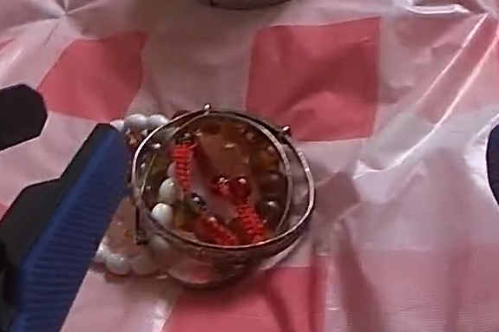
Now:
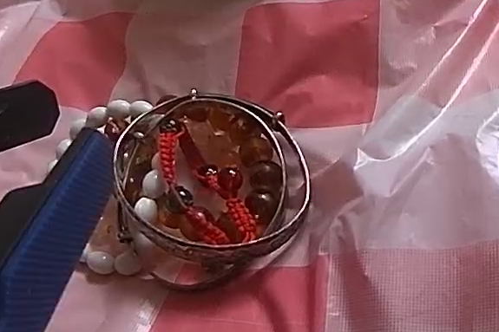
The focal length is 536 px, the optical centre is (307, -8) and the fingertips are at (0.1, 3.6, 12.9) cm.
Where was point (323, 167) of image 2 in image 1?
[326, 177]
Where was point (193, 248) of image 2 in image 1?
[206, 249]
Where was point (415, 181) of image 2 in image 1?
[409, 189]
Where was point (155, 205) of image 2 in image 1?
[171, 210]
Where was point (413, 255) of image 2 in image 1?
[406, 255]
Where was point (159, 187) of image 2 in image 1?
[175, 194]
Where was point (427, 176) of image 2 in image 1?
[420, 185]
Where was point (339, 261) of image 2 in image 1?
[339, 261]
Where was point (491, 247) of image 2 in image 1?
[478, 249]
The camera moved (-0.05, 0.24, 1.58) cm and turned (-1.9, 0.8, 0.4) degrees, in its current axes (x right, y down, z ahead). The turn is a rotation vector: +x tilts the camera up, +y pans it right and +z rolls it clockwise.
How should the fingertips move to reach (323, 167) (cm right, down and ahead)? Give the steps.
In image 1: (326, 177)
Lens distortion: too large to triangulate
Depth ≈ 16.2 cm
Right of the camera ≈ 0.5 cm
Down from the camera ≈ 5.5 cm
From the fingertips = (right, down, depth) − fingertips = (0.5, 5.5, 16.2) − (0.1, 3.6, 12.9) = (0.4, 1.9, 3.3) cm
Between the fingers? no
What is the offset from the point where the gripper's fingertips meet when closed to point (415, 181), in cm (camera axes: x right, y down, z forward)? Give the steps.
In image 1: (409, 189)
Lens distortion: too large to triangulate
Depth ≈ 13.7 cm
Right of the camera ≈ 2.9 cm
Down from the camera ≈ 5.1 cm
From the fingertips = (right, down, depth) − fingertips = (2.9, 5.1, 13.7) − (0.1, 3.6, 12.9) = (2.8, 1.5, 0.8) cm
Between the fingers? maybe
